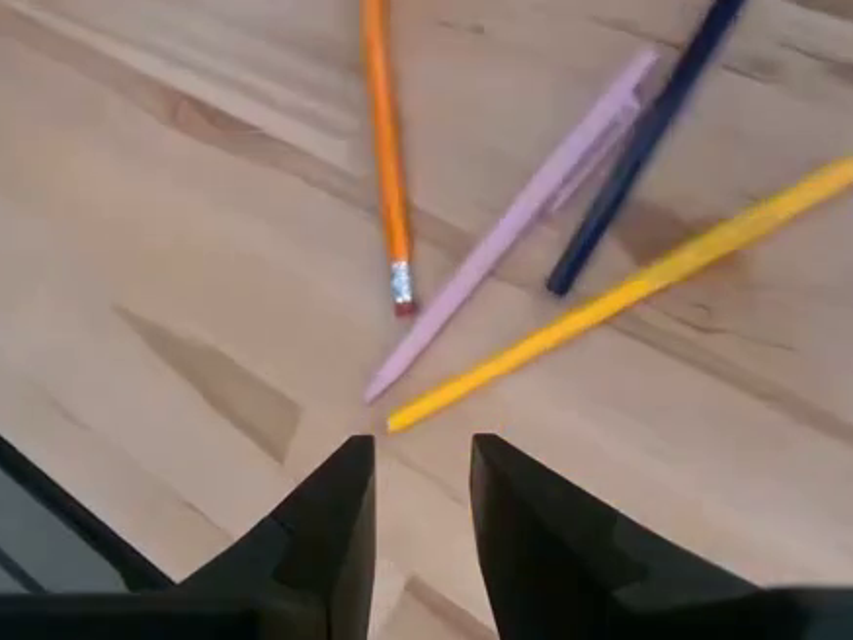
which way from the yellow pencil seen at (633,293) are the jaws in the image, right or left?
Left
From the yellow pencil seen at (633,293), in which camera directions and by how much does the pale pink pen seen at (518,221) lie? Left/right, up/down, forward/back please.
3.2 cm to the left / 2.4 cm up / 1.1 cm forward
